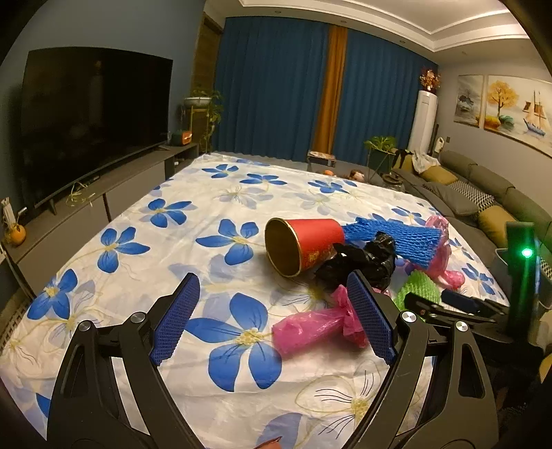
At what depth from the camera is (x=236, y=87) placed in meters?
2.709

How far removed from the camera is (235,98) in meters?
2.798

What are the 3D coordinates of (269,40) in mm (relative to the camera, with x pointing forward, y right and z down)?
(2298, -55, -2683)

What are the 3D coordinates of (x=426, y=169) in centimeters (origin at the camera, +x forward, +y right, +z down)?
(202.0, 187.9, -62.6)

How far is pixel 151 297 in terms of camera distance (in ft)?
0.593

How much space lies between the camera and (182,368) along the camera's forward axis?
126mm

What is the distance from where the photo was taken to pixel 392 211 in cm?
45.4

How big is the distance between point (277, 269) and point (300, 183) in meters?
0.317

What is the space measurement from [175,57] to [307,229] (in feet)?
7.709

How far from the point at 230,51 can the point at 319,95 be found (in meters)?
1.556

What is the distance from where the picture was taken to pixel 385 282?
0.189 m

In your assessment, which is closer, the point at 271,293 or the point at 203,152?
the point at 271,293

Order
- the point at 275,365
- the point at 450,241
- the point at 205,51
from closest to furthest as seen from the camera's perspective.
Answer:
the point at 275,365, the point at 450,241, the point at 205,51

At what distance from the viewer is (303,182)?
1.740 ft

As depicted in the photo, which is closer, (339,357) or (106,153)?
(339,357)

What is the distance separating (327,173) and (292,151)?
6.693ft

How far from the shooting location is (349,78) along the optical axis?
2.471m

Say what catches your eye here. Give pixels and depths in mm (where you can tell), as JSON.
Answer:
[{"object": "sofa", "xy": [500, 204]}, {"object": "small pink bag", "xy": [314, 328], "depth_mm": 159}, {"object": "flowered sheet", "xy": [193, 242], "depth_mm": 269}, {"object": "red paper cup", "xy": [304, 247], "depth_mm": 210}, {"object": "crumpled black bag", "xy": [362, 266]}, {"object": "blue foam net", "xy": [397, 237]}]
